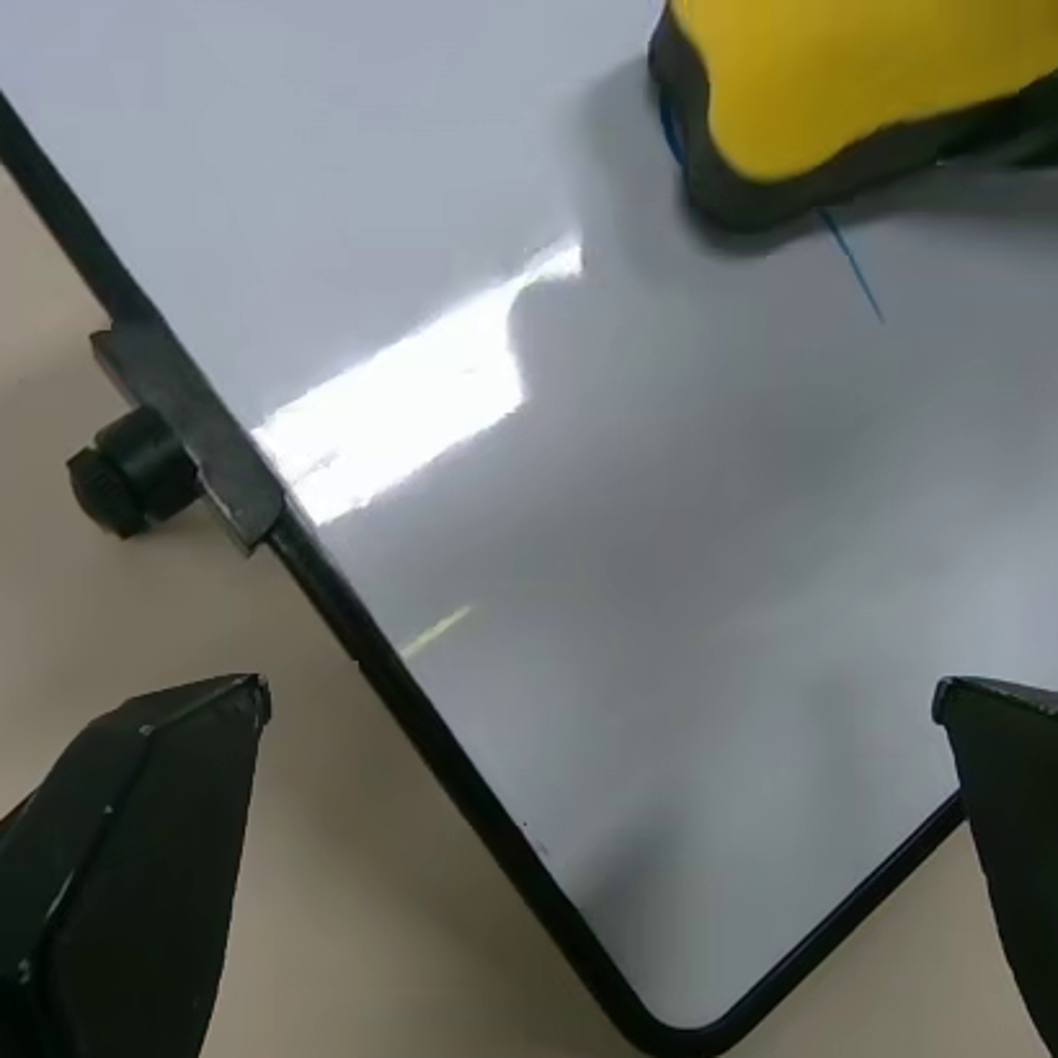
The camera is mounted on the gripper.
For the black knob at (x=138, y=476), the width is 1.5 cm.
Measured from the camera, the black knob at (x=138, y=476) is 12.3 cm away.
